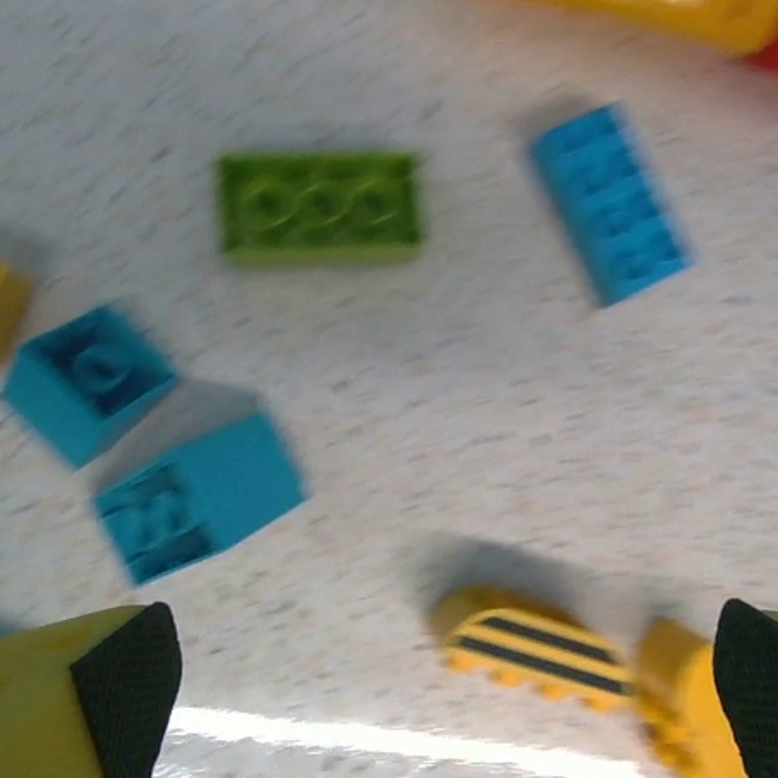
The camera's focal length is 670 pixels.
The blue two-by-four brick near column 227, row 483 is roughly three centimetres across.
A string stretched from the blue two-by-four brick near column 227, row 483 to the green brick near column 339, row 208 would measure nine centimetres.
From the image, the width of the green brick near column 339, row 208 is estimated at three centimetres.
